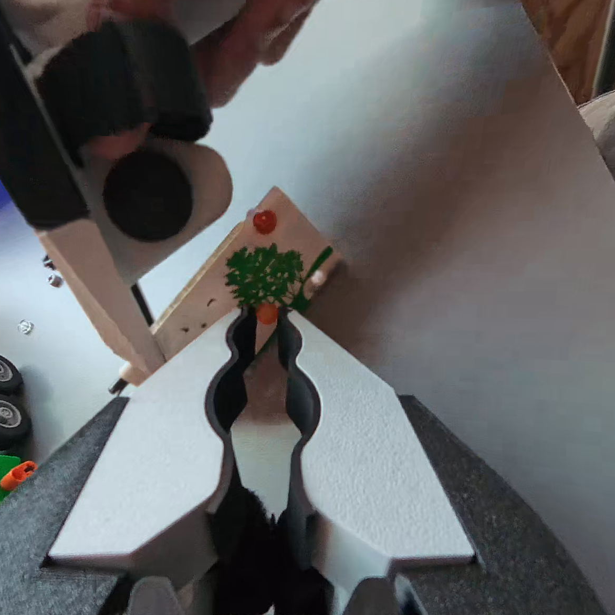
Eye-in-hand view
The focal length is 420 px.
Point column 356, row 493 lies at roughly 0.07 m from the camera.
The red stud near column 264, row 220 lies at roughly 0.15 m from the camera.
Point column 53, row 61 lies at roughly 0.11 m from the camera.
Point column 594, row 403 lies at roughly 0.12 m from the camera.
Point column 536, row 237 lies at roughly 0.15 m from the camera.
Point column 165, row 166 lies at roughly 0.13 m from the camera.
